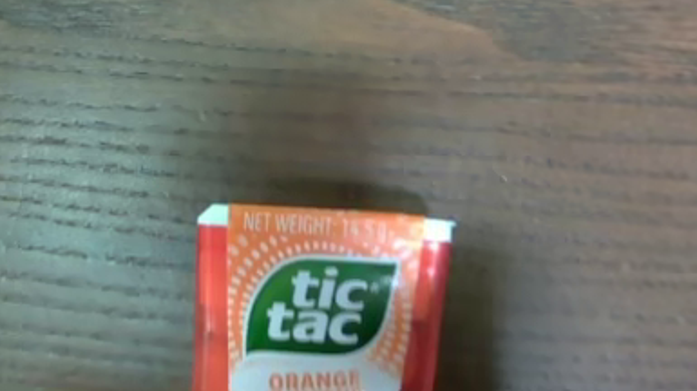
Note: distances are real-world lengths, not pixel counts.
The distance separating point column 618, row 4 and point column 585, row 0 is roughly 0.005m.
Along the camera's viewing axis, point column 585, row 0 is 0.108m out.
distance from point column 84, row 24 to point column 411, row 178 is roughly 0.060m
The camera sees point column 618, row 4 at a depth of 0.109m.
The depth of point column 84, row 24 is 0.094m.
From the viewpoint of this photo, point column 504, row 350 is 0.105m away.
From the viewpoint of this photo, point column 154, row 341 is 0.094m away.
